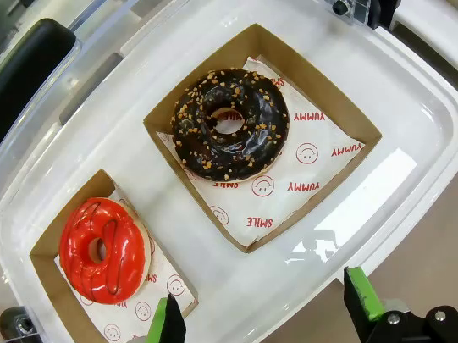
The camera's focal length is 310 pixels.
<question>I'm wondering whether the chocolate donut at (x=218, y=157) is less wide than 45 millimeters.
(a) No
(b) Yes</question>
<answer>a</answer>
